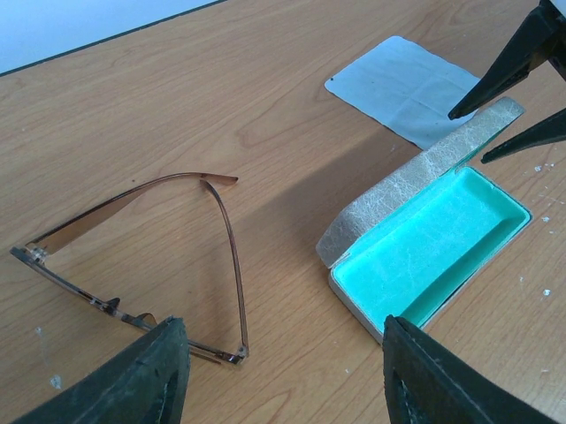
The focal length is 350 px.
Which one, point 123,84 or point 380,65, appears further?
point 380,65

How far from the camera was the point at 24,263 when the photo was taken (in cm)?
23.2

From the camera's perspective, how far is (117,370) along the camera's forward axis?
0.064 meters

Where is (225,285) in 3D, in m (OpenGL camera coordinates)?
(-0.036, -0.049, -0.234)

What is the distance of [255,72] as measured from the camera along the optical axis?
35.3cm

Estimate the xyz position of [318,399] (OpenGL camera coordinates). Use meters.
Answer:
(0.023, -0.109, -0.201)

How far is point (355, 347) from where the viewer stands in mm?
219

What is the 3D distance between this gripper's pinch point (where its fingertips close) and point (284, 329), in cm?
13.2

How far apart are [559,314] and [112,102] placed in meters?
0.399

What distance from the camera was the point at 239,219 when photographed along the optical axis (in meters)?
0.261

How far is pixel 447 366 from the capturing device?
65 mm

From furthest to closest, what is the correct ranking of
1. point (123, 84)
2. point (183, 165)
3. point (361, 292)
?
1. point (123, 84)
2. point (183, 165)
3. point (361, 292)

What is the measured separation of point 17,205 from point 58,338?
0.112 metres

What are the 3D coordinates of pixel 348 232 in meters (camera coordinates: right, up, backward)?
(0.036, -0.010, -0.182)

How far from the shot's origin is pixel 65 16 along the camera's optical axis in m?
0.363

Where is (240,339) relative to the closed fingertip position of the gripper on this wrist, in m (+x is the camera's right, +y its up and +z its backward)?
(-0.026, -0.044, -0.121)

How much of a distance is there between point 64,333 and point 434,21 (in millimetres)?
505

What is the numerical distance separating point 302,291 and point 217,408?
0.087 metres

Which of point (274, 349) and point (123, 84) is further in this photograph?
point (123, 84)

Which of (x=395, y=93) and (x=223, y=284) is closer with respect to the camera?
(x=223, y=284)

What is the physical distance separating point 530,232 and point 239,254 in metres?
0.231

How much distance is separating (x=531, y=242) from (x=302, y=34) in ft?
1.029

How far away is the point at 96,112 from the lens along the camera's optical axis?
30.9 cm

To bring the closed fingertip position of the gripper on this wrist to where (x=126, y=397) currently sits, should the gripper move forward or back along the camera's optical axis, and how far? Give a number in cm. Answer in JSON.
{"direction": "back", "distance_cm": 3.3}

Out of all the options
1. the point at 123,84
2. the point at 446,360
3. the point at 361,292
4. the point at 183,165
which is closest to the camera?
the point at 446,360

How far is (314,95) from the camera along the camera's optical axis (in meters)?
0.341

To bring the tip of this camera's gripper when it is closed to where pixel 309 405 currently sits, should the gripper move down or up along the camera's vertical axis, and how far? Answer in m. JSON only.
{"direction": "down", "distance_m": 0.077}
